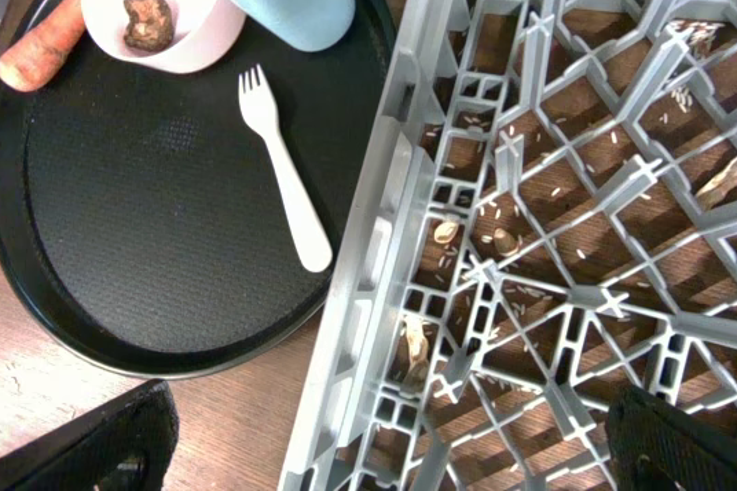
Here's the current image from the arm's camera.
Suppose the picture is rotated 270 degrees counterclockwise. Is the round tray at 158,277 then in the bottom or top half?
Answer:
Top
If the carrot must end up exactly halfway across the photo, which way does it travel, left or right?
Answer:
Right
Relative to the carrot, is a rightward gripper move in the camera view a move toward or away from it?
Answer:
Away from
